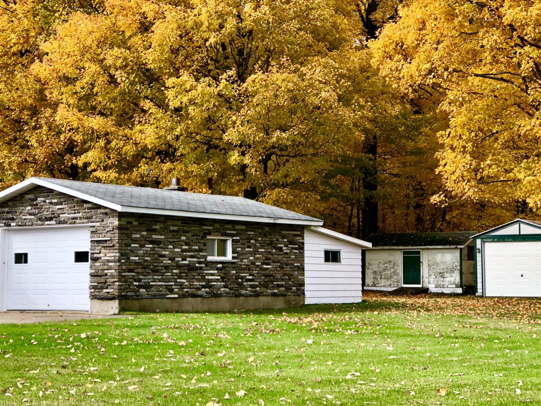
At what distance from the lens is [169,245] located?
18.9 metres

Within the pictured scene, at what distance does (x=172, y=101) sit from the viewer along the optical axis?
88.5 ft

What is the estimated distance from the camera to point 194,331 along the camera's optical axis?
13982 millimetres

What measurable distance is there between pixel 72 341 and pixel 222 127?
52.7 feet

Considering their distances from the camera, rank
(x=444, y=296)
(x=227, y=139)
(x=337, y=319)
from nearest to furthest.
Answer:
(x=337, y=319) < (x=227, y=139) < (x=444, y=296)

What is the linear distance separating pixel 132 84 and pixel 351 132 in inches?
338

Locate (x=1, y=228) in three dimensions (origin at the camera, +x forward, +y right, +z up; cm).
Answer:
(1959, -701, -67)

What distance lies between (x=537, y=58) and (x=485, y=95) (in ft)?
7.23

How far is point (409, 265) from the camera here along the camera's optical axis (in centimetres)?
3460

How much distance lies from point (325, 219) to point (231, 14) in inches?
597

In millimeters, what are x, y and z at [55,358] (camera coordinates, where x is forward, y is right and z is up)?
(10417, -2985, -2157)

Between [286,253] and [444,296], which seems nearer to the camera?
[286,253]

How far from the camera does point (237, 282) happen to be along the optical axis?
20.5 meters

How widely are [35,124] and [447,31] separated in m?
16.5

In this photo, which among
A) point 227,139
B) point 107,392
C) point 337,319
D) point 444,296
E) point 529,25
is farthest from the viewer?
point 444,296

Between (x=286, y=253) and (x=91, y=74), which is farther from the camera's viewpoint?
(x=91, y=74)

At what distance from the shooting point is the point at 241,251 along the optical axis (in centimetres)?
2068

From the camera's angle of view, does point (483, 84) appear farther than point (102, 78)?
No

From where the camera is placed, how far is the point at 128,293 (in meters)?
17.9

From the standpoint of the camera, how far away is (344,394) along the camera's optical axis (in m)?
8.18

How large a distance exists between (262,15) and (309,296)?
10.5 meters

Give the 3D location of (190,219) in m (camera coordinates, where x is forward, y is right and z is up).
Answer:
(19.43, -2.07, -0.42)

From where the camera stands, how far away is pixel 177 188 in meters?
23.7
